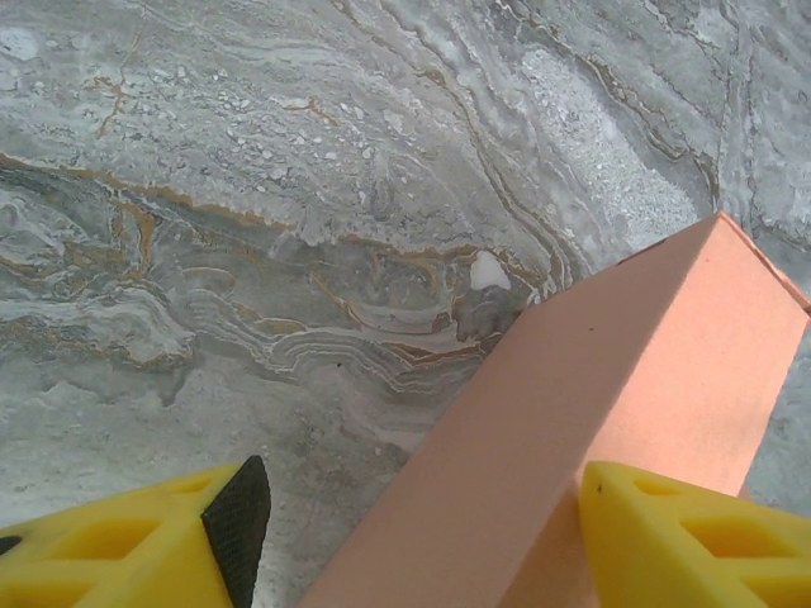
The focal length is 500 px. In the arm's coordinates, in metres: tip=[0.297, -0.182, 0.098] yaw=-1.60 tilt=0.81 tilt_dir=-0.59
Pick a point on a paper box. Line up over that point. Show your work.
Paper box: pixel (651, 367)
Spot straight below the gripper: (295, 457)
Error right in the image ≈ 0.050 m
Error up in the image ≈ 0.023 m
Image right, in the arm's axes = (cos(yaw), sin(yaw)) = (cos(-1.60), sin(-1.60)) = (-0.029, -1.000)
Image up, in the arm's axes = (-sin(yaw), cos(yaw)) = (1.000, -0.029)
Move = error right × image right + error up × image up = 0.050 × (-0.029, -1.000) + 0.023 × (1.000, -0.029) = (0.022, -0.051) m
New position = tip + move = (0.297, -0.182) + (0.022, -0.051) = (0.319, -0.233) m
Distance to move = √(0.022² + (-0.051)²) = 0.056 m
Lined up already (within 0.02 m)? 0.056 ≥ 0.02, so no
